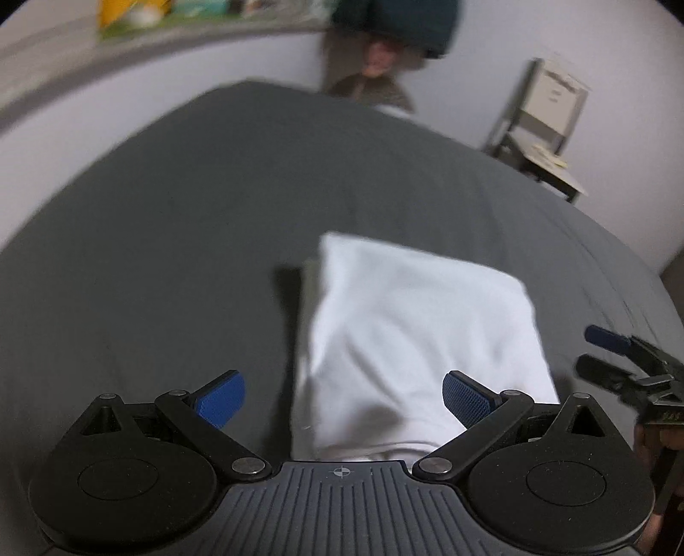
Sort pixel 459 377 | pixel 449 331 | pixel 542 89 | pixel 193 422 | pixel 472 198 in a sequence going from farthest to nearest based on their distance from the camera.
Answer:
pixel 542 89 > pixel 472 198 > pixel 449 331 > pixel 459 377 > pixel 193 422

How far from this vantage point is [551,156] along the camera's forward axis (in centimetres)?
133.5

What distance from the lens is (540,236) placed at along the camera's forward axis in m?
0.436

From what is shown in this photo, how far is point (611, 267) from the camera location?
510mm

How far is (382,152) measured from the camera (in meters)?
0.432

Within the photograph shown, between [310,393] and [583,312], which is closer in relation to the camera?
[310,393]

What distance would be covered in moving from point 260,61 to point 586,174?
202.0cm

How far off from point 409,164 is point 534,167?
118.1cm

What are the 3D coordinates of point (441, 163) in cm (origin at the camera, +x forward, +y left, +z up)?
(48.1, -16.9, 23.3)

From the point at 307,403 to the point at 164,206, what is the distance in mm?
209

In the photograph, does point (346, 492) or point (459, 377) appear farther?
point (459, 377)

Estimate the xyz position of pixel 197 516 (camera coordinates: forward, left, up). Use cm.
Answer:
(4.3, 2.6, -3.8)

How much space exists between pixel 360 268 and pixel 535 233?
0.364 m

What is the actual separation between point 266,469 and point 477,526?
44 millimetres

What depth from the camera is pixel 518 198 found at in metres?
0.511

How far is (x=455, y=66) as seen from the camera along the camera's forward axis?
1287mm

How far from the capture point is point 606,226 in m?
1.690

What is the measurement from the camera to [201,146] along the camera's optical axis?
0.317m

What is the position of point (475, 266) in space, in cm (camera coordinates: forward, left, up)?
(29.4, -13.2, 3.5)

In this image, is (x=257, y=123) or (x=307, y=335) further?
(x=257, y=123)

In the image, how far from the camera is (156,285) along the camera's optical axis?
0.640ft

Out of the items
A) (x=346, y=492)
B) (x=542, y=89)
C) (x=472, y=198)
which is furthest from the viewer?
(x=542, y=89)

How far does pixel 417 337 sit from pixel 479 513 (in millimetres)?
178
